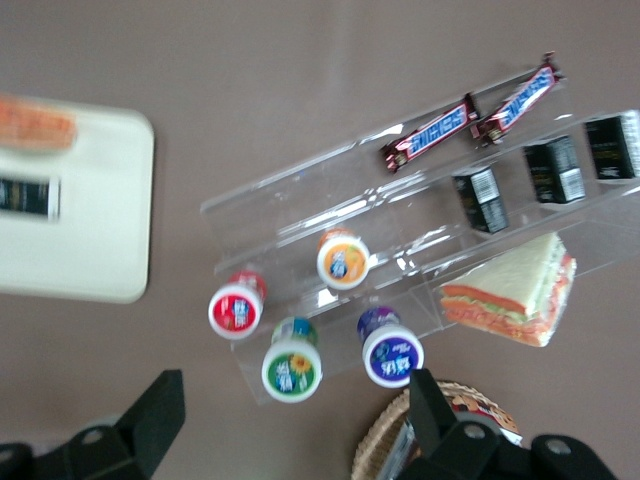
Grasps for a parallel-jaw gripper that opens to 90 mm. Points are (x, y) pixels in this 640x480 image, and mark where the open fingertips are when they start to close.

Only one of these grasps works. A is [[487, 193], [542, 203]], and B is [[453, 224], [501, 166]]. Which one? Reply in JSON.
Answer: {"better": "B", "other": "finger_hits_object"}

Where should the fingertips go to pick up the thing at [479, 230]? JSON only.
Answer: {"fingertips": [[451, 201], [507, 210]]}

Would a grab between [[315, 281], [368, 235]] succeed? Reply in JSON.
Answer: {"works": true}

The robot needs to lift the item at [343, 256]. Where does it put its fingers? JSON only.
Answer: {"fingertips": [[310, 270], [374, 247]]}

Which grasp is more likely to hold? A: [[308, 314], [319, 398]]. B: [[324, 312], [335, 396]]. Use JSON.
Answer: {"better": "A", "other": "slips"}

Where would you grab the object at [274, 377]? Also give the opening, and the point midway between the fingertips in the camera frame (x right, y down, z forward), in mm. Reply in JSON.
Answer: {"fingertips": [[254, 355], [331, 363]], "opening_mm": 77, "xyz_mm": [-31, 119, 383]}

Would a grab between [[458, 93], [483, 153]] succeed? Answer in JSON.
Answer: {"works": true}

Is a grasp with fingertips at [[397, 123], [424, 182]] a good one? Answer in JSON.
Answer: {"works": false, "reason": "off_balance"}

